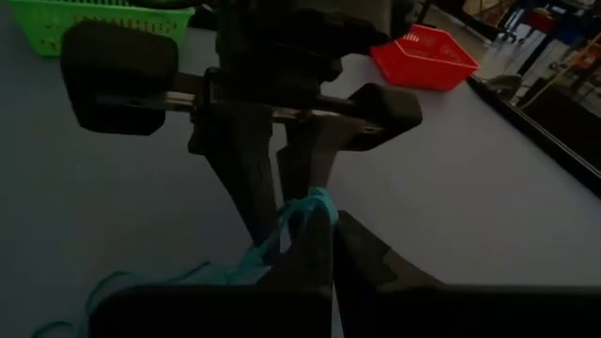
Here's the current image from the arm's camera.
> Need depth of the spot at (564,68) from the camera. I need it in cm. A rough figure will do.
about 222 cm
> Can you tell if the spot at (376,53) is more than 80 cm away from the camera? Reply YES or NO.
NO
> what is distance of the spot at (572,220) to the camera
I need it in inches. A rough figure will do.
about 13 in
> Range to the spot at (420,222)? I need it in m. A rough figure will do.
about 0.27 m
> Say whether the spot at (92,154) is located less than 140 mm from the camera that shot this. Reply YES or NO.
NO
